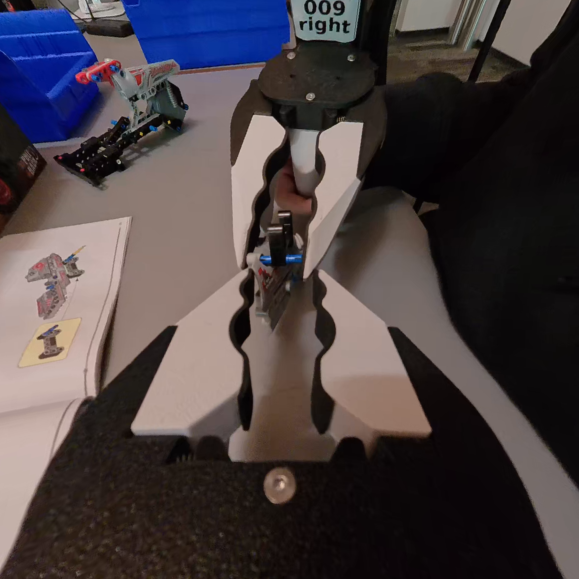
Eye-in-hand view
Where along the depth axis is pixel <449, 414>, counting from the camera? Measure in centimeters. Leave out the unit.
6.6
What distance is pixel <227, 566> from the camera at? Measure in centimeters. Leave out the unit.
3.8
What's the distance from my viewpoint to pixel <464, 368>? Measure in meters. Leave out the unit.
0.186
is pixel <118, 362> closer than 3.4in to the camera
No.
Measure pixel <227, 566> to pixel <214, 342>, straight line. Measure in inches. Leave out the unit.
2.2
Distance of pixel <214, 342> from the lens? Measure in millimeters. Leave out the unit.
86
